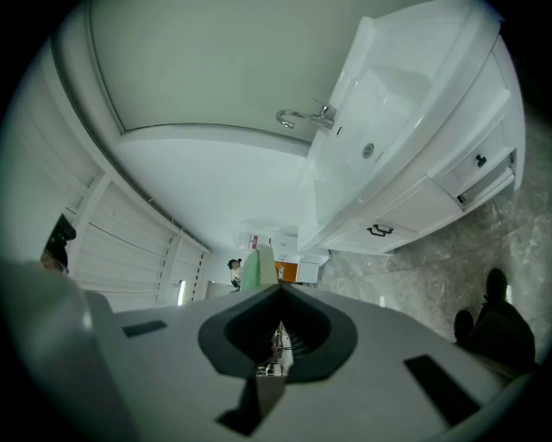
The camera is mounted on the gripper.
Is it more than 0.22 metres from the camera to point column 368, row 167? Yes
From where the camera stands, is point column 197, row 293 or point column 162, row 194 closer? point column 162, row 194
From where this photo was taken, how far away is point column 372, row 186 (m)? 0.255
Of point column 212, row 255 and point column 234, row 156, which is a longer way from the camera? point column 212, row 255
Tell me how far it is between point column 368, row 167 and point column 372, row 186. I need it in m. 0.292
Could you estimate how far point column 381, row 267 is from the camera (m)? 0.891
how far is it point column 381, row 267 to point column 212, row 255
I need it in m. 4.327
